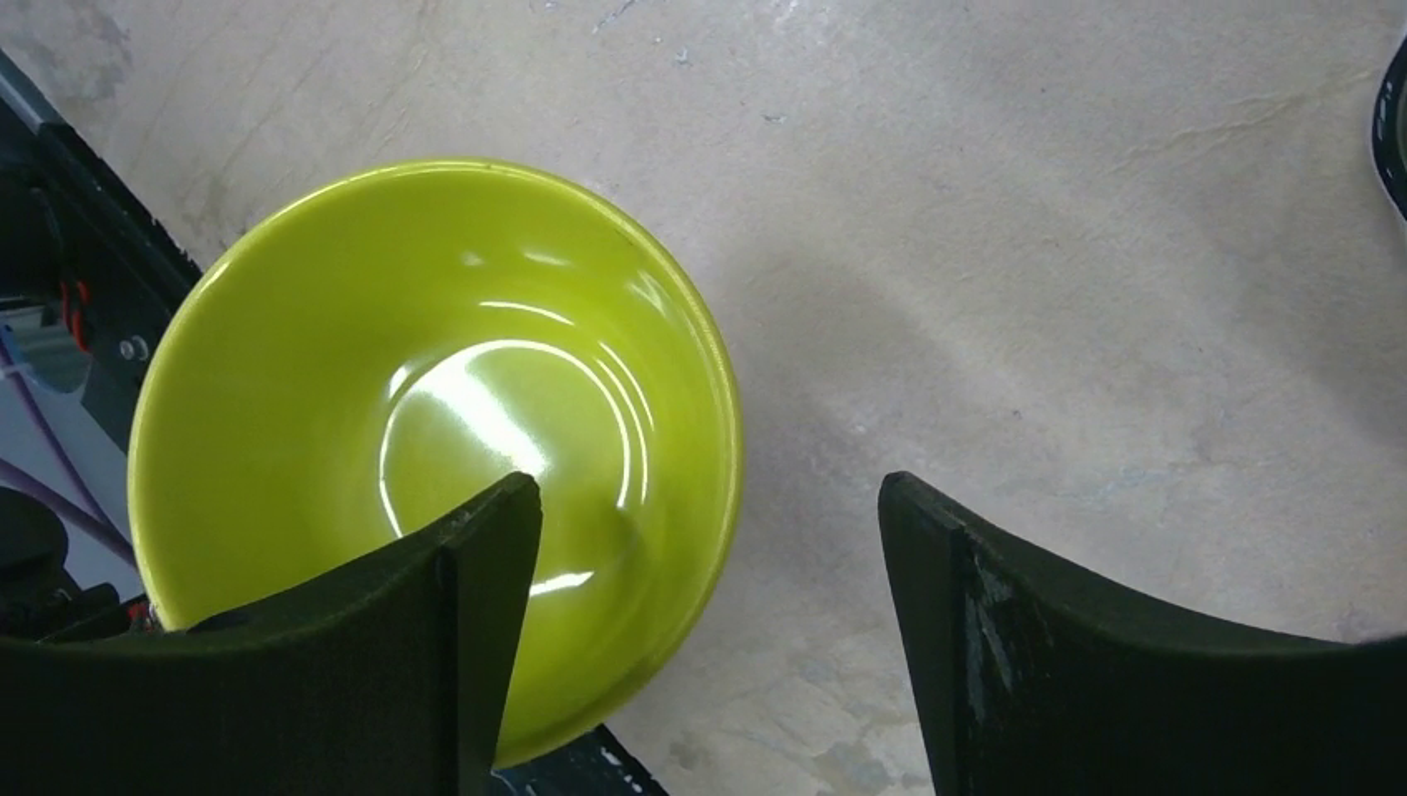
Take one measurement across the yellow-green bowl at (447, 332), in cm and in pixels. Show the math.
Actual span ≈ 11.1 cm
Edges: (173, 322), (726, 553)
Span in pixels = √((726 − 173)² + (553 − 322)²) = 599 px
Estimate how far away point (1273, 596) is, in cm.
20.3
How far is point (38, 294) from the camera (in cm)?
37.2
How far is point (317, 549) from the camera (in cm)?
15.8
